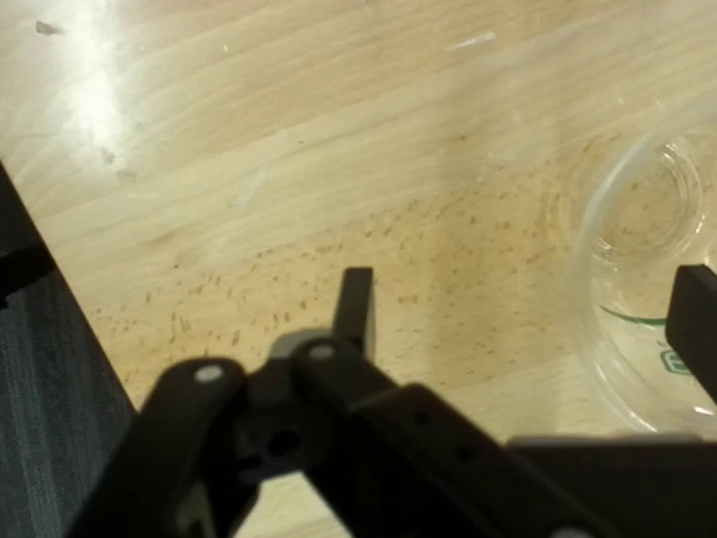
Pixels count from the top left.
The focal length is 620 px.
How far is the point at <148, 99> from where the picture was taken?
around 249 millimetres
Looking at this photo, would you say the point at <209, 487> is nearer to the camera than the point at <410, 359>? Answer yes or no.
yes
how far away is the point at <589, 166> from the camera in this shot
around 235 millimetres
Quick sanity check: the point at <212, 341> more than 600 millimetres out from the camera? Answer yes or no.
no
